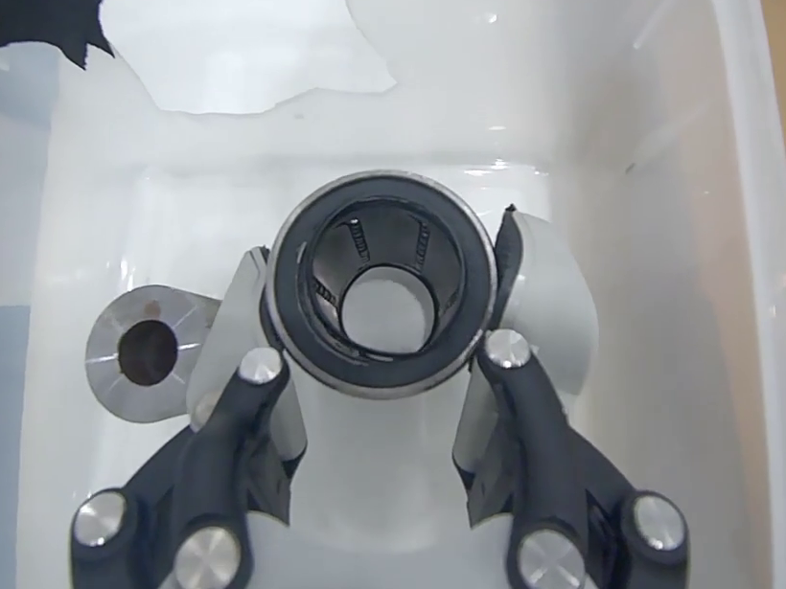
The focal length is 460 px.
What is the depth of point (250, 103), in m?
0.148
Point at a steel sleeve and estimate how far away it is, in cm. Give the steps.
Position in the image: (142, 356)
Endpoints: (123, 418), (164, 285)
Size in pixels = √((164 − 123)² + (418 − 285)²) = 139 px
Physical size ≈ 3.7 cm
Depth = focal length × physical size / size in pixels = 460 × 3.7 / 139 = 12.2 cm
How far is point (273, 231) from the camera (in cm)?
18.1
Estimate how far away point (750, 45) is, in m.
0.081
